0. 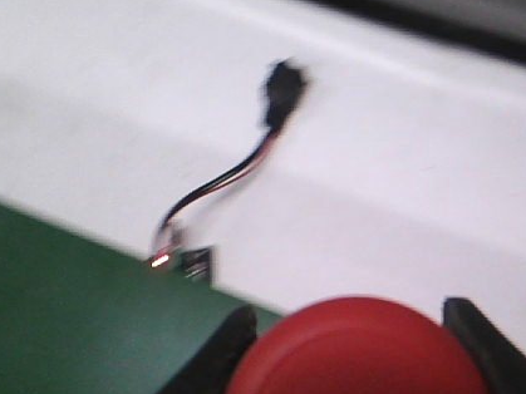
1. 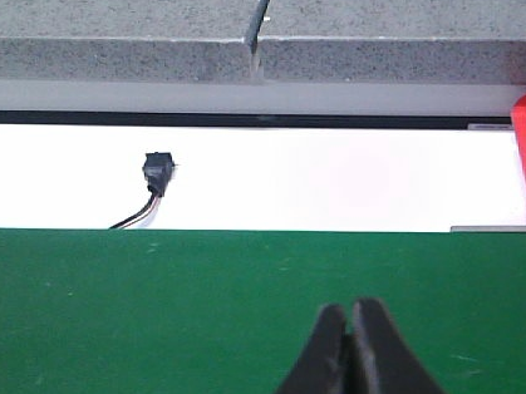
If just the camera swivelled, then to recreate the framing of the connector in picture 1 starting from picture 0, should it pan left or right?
right

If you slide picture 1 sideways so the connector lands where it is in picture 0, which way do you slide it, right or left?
right

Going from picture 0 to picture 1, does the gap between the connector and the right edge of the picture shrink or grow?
grow

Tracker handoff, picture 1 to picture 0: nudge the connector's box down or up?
up

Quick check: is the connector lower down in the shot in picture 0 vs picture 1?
no

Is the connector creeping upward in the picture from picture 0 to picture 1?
no

